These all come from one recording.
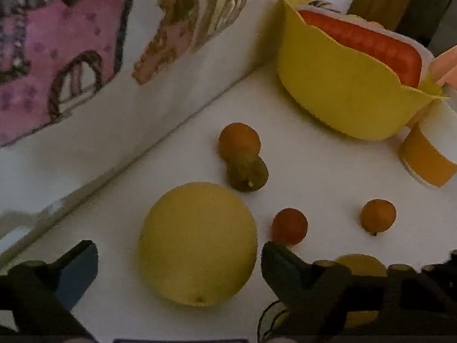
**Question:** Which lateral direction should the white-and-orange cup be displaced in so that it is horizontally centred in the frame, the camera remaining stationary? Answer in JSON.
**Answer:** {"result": "left"}

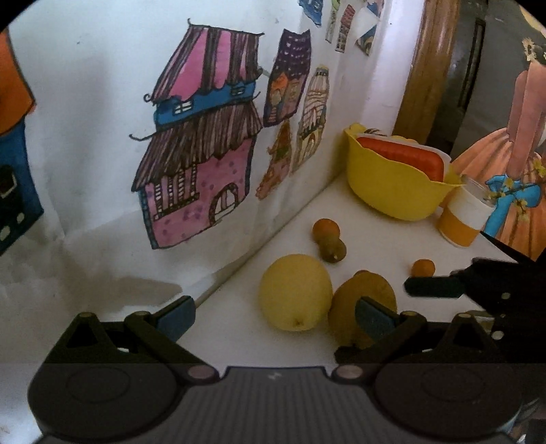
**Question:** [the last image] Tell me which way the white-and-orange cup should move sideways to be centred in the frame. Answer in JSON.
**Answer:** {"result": "left"}

